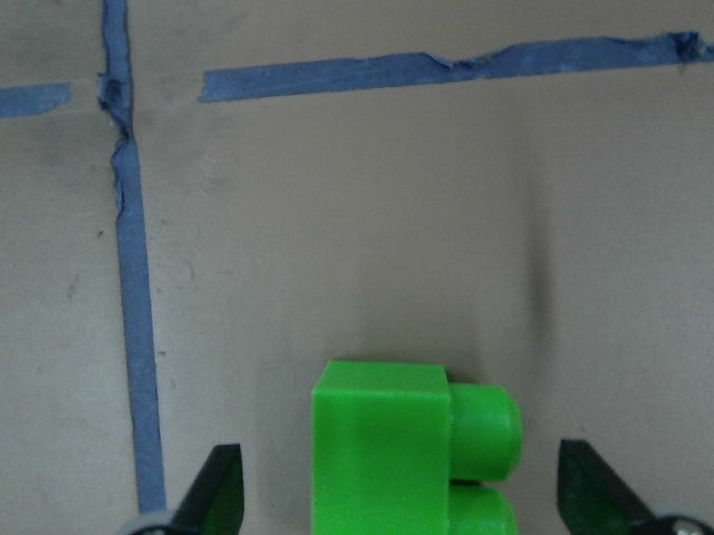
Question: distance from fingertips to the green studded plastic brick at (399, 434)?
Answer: roughly 2.6 cm

